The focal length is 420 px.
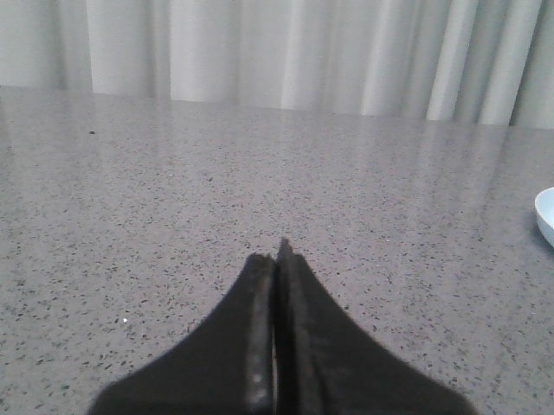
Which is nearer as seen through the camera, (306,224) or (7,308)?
(7,308)

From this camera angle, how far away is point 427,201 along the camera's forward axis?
0.39m

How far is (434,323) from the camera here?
235mm

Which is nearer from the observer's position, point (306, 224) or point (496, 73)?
point (306, 224)

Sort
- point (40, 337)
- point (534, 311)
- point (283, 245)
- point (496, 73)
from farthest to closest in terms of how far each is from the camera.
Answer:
point (496, 73), point (534, 311), point (40, 337), point (283, 245)

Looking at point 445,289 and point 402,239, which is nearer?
point 445,289

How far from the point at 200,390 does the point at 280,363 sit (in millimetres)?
40

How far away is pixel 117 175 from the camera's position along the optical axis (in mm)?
395

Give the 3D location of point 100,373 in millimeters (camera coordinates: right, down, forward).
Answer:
(-78, 82, 189)

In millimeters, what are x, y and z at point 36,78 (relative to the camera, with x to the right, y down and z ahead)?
(-390, -178, 693)

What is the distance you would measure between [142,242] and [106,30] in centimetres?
49.0

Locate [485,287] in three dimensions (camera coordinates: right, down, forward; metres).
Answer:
(0.131, 0.063, 0.270)

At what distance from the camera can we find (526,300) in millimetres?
260

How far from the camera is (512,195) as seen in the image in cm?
41.6

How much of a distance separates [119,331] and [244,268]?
135 mm

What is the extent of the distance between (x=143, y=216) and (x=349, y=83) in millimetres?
471

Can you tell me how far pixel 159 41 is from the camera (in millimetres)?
682

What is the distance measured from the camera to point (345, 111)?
70.8 centimetres

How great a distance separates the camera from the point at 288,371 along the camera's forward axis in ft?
0.27

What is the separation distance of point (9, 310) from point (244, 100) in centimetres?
54.3

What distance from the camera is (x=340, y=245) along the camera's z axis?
0.31 metres

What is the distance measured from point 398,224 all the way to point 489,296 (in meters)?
0.09

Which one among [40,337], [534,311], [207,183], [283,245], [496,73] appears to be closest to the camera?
[283,245]
